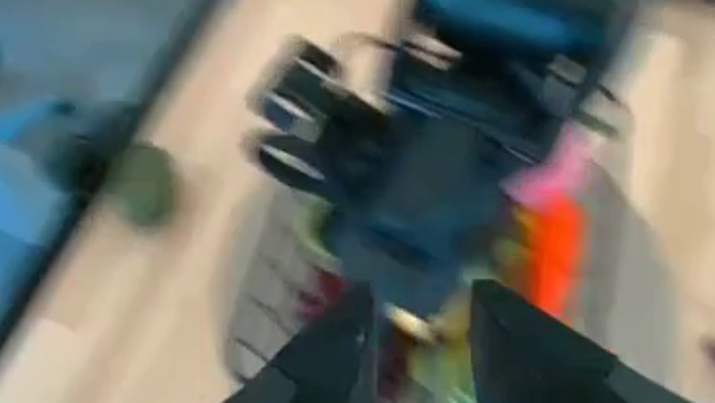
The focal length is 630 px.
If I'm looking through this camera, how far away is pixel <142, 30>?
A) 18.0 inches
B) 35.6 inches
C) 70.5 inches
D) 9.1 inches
C)
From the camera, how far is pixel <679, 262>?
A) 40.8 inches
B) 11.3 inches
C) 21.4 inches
C)
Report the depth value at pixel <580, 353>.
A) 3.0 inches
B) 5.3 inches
A)
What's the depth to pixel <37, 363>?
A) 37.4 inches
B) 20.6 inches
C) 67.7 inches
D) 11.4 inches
B)
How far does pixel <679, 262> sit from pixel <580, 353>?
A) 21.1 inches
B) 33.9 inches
A)
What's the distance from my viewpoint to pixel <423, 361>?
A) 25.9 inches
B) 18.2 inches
B)
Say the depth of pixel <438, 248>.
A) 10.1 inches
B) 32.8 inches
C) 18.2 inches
A)
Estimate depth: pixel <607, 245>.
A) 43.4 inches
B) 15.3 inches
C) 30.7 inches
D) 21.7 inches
D)
